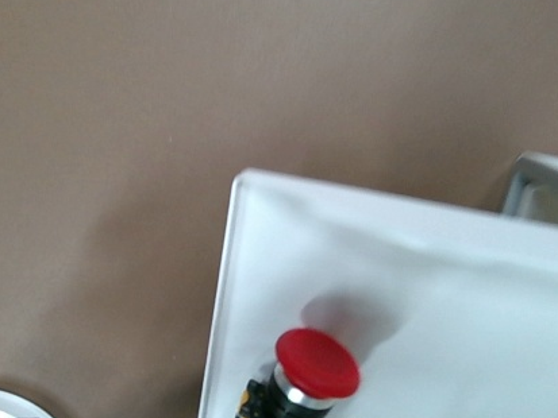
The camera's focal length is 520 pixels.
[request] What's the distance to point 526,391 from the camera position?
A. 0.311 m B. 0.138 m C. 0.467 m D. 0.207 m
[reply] D
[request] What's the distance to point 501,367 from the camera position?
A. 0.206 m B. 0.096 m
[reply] A
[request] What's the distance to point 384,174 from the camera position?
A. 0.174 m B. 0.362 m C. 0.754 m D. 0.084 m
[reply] B
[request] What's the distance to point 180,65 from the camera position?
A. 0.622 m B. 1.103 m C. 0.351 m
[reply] C
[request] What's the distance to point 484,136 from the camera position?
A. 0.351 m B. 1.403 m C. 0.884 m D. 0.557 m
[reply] A
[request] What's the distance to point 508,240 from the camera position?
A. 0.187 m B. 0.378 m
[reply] A
